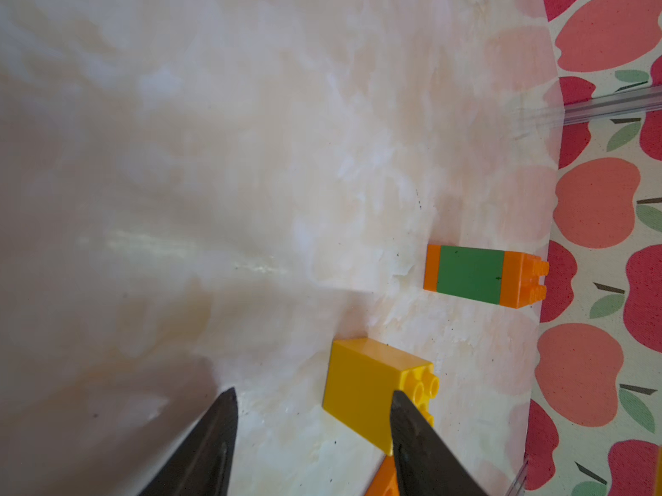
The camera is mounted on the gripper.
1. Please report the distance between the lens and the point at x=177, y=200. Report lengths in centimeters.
8.4 cm
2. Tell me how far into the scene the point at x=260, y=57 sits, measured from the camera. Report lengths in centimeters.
10.0 cm
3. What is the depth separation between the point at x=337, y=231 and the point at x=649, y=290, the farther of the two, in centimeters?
44.4 cm
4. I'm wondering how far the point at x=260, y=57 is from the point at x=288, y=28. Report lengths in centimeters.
2.0 cm
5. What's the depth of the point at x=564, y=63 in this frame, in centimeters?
57.9 cm
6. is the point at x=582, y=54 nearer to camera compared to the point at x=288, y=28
nope
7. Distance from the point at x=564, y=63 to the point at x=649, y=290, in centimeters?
44.1 cm
